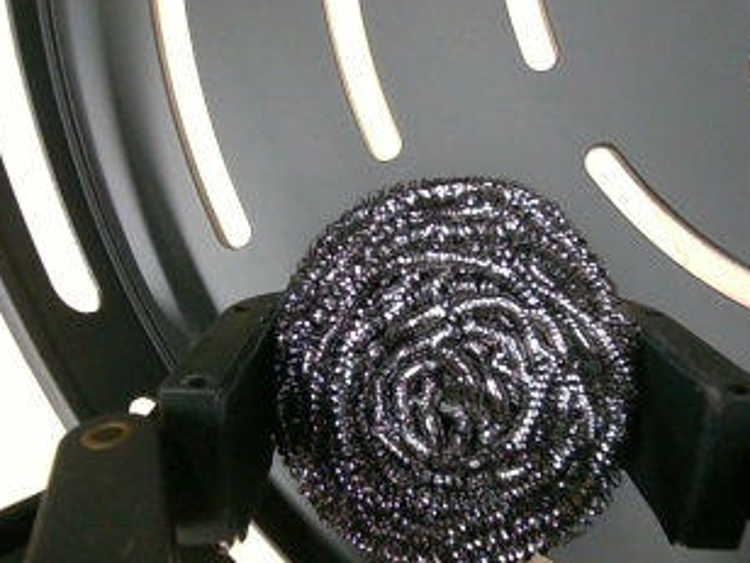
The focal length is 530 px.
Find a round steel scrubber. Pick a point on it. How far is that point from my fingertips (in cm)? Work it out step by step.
Where the fingertips would meet: pixel (427, 330), depth ≈ 11.2 cm
Round steel scrubber: pixel (456, 327), depth ≈ 6.5 cm
Forward = object depth − fingertip depth = 6.5 − 11.2 = -4.7 cm
Right of the fingertips ≈ 0.0 cm
Down from the fingertips ≈ -0.4 cm
Distance = √(forward² + right² + down²) = √((-4.7)² + 0.0² + (-0.4)²) = 4.7 cm
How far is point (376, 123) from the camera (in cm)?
12.1
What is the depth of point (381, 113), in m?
0.121
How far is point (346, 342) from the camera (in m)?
0.069
